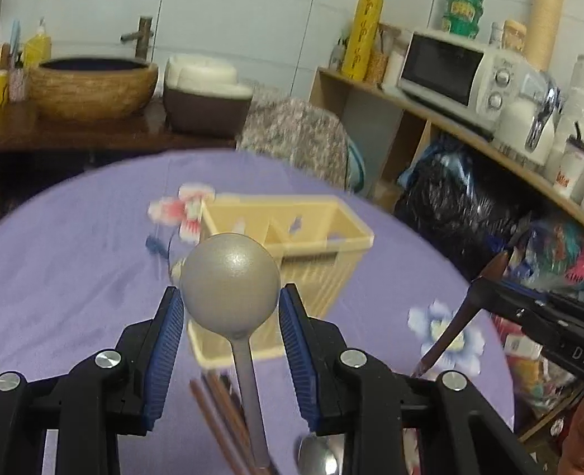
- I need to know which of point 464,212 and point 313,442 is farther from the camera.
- point 464,212
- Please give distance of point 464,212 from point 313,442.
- 28.9 in
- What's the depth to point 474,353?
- 17.1 in
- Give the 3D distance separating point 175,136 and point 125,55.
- 19.9 in
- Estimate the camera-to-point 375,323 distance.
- 17.3 in
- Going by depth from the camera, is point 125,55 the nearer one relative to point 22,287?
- no
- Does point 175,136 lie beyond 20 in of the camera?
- yes
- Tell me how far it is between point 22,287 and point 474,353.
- 23.5 in
